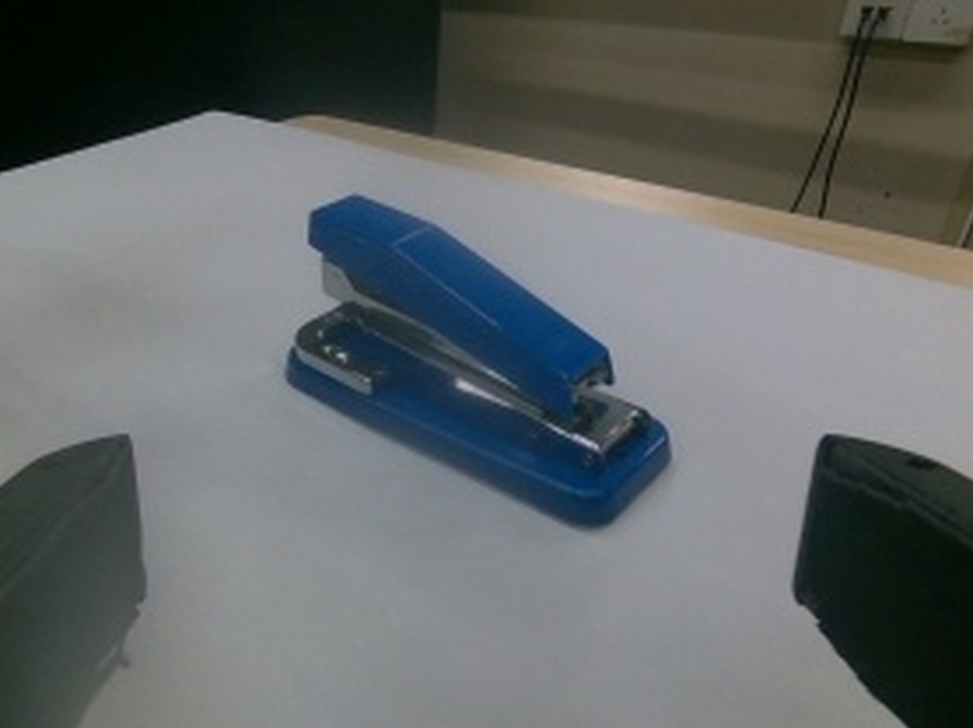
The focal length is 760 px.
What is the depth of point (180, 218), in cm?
42.0
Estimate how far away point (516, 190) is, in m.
0.432
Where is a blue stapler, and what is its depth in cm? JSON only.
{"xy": [442, 358], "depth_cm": 24.5}
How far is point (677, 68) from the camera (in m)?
1.334
